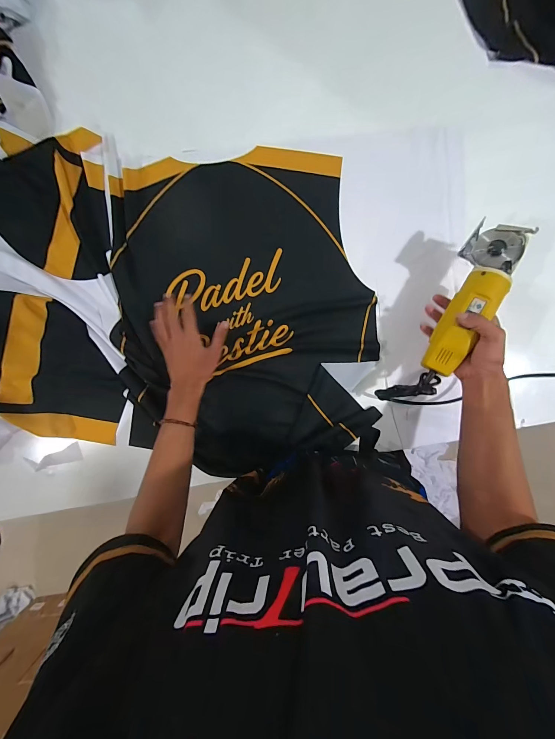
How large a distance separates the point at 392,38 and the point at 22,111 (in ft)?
2.20

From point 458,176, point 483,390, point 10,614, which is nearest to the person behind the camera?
point 483,390

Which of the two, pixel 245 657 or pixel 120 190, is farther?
pixel 120 190

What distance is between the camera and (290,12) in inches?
21.26

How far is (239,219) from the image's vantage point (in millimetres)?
539

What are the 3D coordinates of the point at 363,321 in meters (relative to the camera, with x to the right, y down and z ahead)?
(0.161, -0.091, 0.551)

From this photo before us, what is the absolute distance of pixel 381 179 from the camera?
556 mm

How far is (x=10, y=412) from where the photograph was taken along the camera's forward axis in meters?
0.56

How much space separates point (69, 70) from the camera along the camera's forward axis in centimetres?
53.4

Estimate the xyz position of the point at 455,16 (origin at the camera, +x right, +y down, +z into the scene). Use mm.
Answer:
(309, -612, 509)

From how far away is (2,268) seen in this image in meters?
0.53

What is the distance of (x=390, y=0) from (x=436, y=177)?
0.32 meters

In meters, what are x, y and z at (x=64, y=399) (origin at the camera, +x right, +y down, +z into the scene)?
(-0.426, 0.060, 0.589)

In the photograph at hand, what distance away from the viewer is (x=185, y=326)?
505 mm

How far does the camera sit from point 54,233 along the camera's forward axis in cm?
56.0

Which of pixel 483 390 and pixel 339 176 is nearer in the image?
pixel 483 390

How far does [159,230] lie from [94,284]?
0.16 m

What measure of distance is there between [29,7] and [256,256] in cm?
59.5

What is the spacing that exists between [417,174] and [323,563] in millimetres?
639

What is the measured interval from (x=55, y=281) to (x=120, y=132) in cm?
30.2

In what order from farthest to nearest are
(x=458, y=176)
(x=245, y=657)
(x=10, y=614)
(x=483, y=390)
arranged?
(x=10, y=614)
(x=458, y=176)
(x=483, y=390)
(x=245, y=657)

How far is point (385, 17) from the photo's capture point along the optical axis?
53.1 centimetres

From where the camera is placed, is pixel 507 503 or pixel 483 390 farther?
pixel 483 390
